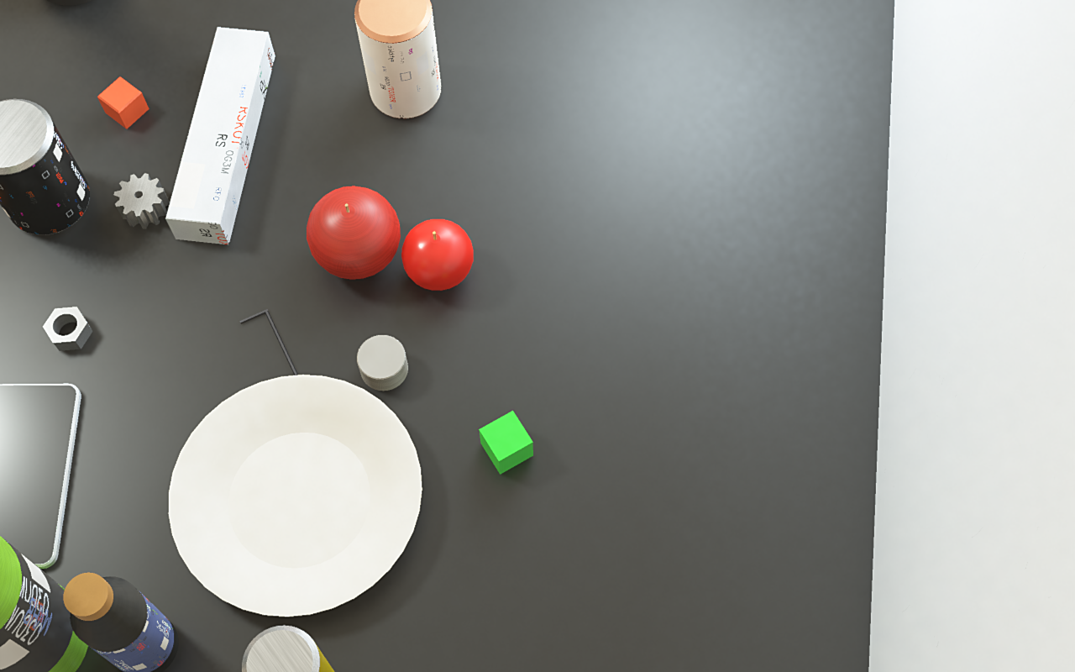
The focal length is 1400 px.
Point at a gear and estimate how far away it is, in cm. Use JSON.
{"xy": [141, 201], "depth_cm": 123.1}
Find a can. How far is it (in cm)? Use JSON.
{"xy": [399, 55], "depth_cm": 120.1}
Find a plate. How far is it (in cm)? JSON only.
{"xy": [295, 496], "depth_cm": 113.5}
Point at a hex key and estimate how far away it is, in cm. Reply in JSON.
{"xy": [276, 334], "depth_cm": 119.7}
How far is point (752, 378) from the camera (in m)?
1.18
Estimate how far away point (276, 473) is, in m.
1.14
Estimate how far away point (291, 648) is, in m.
0.95
